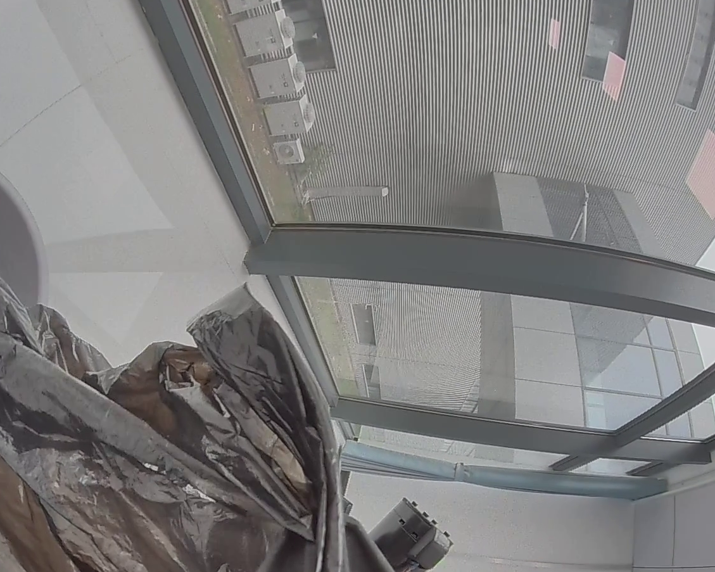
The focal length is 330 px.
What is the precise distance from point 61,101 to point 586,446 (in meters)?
2.858

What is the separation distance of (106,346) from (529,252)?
109.2cm

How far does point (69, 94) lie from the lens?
0.402 m

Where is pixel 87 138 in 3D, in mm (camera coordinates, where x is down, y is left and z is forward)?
(-288, 465, 457)

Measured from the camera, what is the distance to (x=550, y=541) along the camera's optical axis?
2063 millimetres

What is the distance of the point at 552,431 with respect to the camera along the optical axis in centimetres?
186.3

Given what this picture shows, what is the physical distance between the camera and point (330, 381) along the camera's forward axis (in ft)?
6.379

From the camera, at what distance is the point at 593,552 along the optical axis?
6.355 feet

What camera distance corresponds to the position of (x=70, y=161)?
42.9 centimetres

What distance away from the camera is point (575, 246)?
92.0cm

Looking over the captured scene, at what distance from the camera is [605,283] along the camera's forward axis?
844 millimetres

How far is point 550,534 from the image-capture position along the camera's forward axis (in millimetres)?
2101

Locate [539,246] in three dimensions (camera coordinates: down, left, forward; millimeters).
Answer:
(-131, -542, 935)

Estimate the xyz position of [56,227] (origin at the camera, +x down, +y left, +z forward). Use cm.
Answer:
(-12.1, 48.5, 41.3)
